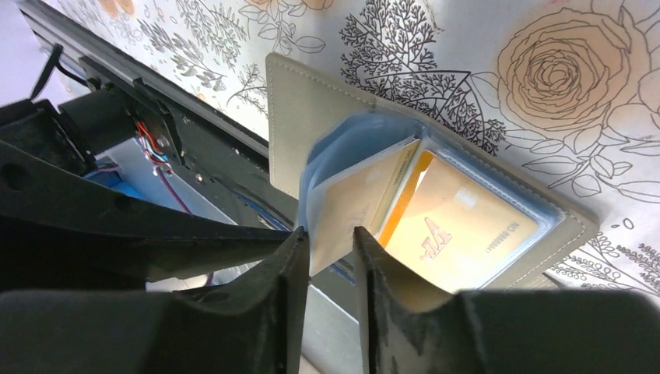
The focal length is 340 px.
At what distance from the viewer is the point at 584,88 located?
0.105 meters

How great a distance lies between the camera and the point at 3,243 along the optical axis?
9.4 centimetres

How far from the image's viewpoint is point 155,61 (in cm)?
29.9

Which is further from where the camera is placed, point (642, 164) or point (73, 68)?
point (73, 68)

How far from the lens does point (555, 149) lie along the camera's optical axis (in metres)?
0.120

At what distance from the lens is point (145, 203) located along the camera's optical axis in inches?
4.91

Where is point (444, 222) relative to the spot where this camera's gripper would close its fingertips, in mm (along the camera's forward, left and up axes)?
(13, -54, 3)

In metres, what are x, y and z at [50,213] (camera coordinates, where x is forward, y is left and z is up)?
(0.096, 0.081, -0.007)

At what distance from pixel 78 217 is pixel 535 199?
160 mm

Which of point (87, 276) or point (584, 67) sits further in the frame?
point (87, 276)

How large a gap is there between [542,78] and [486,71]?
1.8cm

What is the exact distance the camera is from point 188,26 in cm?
23.2

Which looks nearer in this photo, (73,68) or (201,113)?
(201,113)

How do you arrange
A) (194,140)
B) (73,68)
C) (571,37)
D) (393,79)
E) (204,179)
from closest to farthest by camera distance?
(571,37) < (393,79) < (194,140) < (204,179) < (73,68)

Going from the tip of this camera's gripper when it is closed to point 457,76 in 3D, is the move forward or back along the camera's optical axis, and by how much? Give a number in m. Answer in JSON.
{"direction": "back", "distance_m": 0.020}

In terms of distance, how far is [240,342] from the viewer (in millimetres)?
51

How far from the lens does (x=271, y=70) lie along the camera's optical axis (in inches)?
7.39

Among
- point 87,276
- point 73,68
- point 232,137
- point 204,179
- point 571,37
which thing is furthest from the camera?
point 73,68

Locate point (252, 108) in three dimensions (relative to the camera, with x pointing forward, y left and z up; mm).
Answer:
(237, 57, 58)

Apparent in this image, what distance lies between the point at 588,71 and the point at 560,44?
12 millimetres

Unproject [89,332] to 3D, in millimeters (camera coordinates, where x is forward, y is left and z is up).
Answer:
(31, 23, -13)

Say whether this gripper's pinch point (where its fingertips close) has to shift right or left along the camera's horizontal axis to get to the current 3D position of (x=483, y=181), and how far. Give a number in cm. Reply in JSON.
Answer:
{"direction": "right", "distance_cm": 6.1}

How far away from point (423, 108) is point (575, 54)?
57mm

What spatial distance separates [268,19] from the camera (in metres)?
0.178

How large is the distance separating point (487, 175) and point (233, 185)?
256 mm

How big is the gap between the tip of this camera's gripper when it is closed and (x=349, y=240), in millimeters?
19

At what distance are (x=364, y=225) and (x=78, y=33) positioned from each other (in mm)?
439
